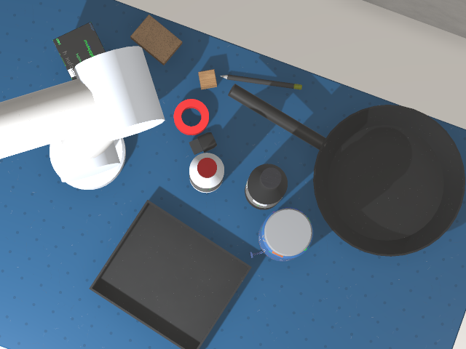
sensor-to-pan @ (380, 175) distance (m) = 2.37
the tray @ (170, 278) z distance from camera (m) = 2.35
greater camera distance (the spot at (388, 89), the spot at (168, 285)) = spot at (388, 89)
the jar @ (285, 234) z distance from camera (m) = 2.22
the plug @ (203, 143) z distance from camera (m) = 2.36
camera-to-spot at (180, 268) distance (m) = 2.35
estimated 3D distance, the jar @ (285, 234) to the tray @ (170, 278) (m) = 0.23
